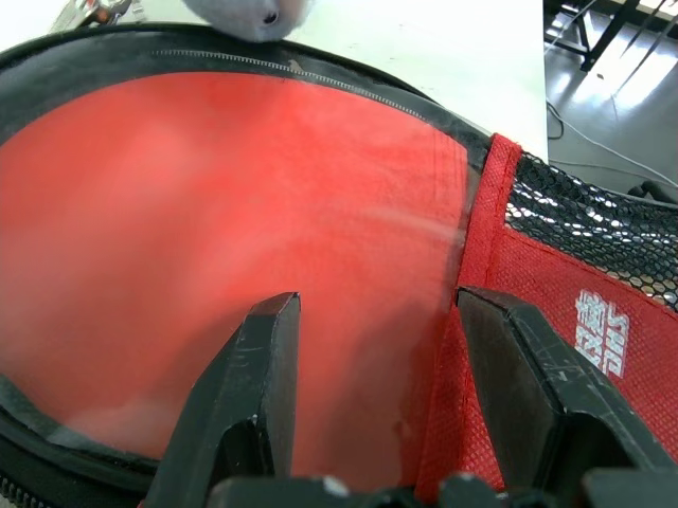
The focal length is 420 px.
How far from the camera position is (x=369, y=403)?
104mm

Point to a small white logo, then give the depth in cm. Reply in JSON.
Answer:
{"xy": [601, 337], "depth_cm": 12.9}

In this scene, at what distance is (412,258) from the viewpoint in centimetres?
13.3

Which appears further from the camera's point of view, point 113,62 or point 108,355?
point 113,62

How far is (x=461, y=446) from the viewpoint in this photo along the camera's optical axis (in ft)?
0.321

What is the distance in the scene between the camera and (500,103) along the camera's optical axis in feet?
0.701

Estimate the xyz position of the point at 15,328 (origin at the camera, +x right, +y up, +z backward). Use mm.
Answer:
(-75, -16, -95)

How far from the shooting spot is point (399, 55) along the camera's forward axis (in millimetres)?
232

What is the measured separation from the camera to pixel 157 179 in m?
0.127

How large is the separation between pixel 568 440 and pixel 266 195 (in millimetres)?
104

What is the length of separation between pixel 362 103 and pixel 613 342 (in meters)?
0.125

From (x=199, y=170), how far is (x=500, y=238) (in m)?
0.102

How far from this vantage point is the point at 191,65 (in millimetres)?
164

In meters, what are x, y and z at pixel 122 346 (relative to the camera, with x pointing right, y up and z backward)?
(-0.052, -0.021, -0.099)

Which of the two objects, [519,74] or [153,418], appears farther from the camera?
[519,74]

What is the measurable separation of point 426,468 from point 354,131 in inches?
4.65

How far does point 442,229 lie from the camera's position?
0.461 feet
